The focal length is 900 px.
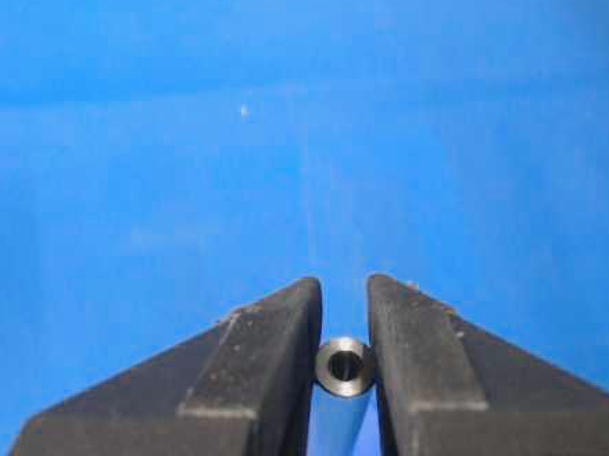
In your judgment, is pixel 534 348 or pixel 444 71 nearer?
pixel 534 348

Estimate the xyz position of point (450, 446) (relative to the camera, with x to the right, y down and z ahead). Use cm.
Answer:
(1.4, 2.2, 8.7)

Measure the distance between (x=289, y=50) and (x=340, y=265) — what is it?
10.5 cm

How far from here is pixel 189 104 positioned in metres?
0.348

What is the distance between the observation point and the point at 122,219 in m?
0.317

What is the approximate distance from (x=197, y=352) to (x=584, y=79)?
280 millimetres

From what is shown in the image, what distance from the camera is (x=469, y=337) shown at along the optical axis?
0.117m

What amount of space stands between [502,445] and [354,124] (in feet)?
0.864

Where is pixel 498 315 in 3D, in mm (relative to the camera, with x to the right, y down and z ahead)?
(64, 29, 293)

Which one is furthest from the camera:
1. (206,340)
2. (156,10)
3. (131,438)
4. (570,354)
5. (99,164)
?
(156,10)

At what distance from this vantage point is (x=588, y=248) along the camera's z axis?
30.8 cm

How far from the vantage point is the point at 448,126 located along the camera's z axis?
1.118 ft

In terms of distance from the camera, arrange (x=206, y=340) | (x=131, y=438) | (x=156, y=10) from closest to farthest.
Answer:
(x=131, y=438)
(x=206, y=340)
(x=156, y=10)

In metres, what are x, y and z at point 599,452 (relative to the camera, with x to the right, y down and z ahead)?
(0.028, 0.021, 0.082)

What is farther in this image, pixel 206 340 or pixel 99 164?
pixel 99 164

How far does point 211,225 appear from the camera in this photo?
1.033 ft

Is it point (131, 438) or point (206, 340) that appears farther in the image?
point (206, 340)

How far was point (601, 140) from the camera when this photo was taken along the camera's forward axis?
1.105 feet

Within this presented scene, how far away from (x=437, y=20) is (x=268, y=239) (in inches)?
5.11

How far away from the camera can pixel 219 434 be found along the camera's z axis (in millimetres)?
89

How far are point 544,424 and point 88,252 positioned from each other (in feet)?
0.787

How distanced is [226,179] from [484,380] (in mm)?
233

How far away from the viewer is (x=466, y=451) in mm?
85
